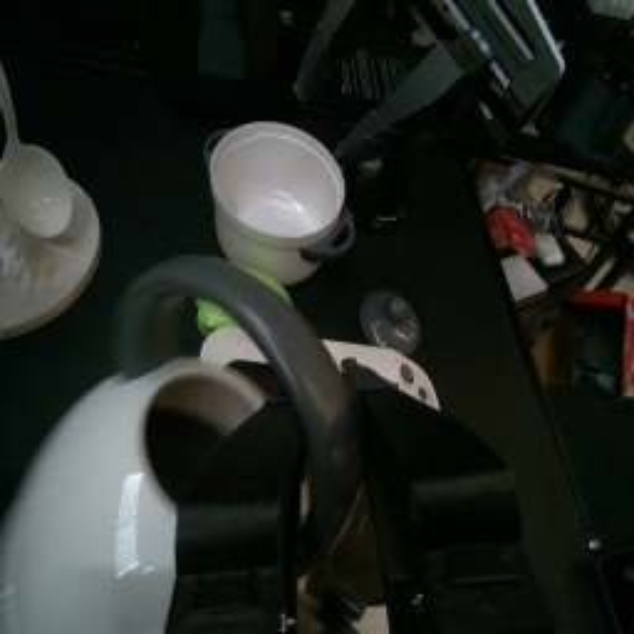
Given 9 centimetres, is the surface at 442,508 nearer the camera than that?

yes

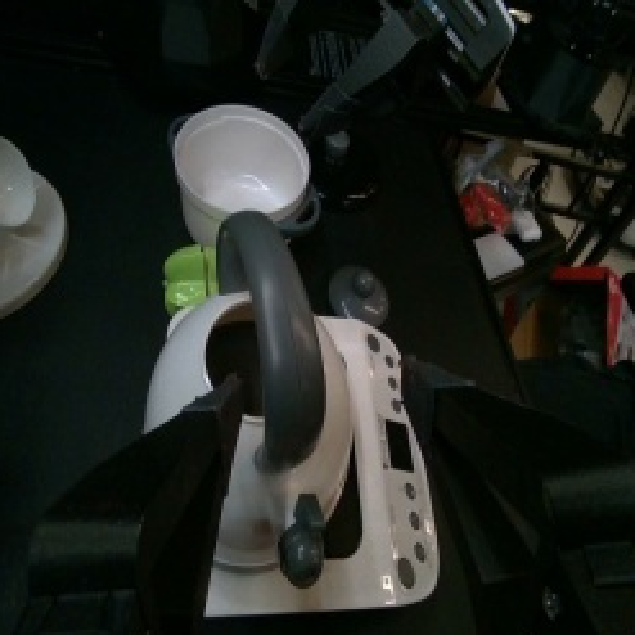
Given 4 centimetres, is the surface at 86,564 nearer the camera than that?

no

